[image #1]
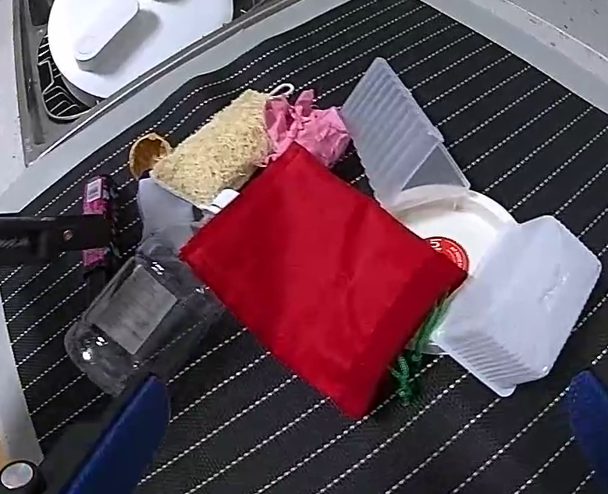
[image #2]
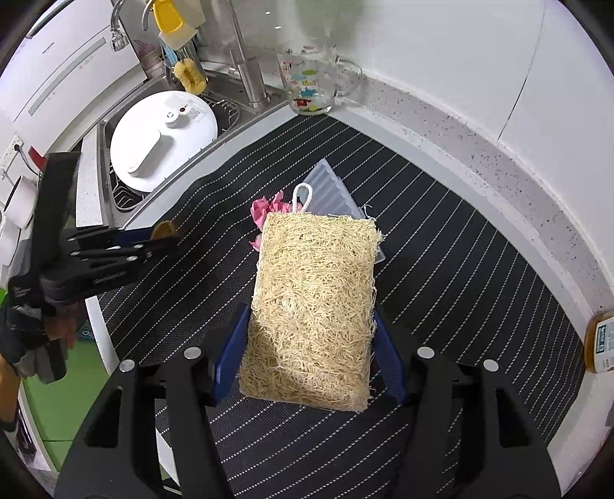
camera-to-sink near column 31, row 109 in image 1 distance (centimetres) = 46.2
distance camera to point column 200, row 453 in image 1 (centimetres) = 23.6
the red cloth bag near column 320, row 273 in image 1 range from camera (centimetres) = 24.4
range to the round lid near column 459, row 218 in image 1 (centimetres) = 25.5
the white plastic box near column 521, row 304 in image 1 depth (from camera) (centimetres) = 18.4
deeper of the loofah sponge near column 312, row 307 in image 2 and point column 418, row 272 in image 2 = point column 418, row 272 in image 2
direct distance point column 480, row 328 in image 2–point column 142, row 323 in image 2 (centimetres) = 36.3
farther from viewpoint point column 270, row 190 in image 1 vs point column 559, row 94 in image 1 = point column 559, row 94 in image 1
